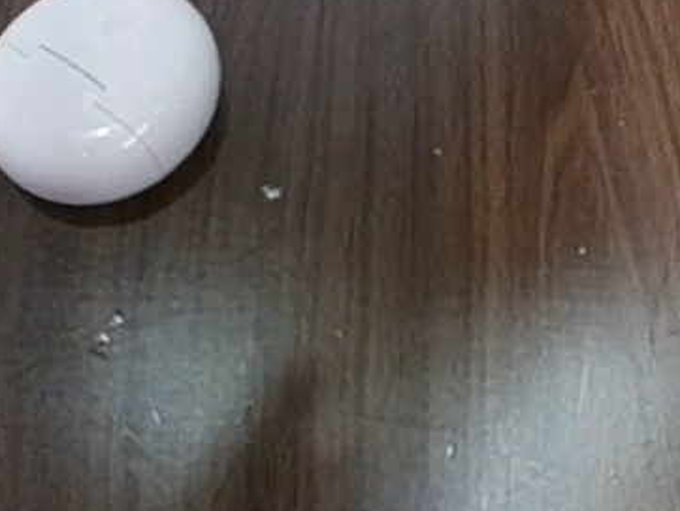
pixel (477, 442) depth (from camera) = 11.5 cm.
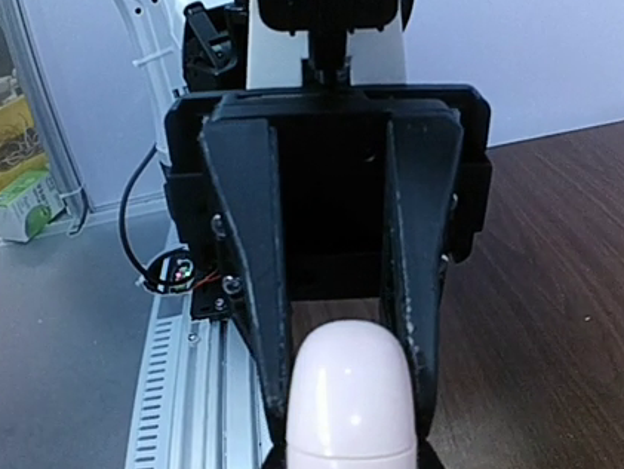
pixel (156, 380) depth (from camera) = 44.7 cm.
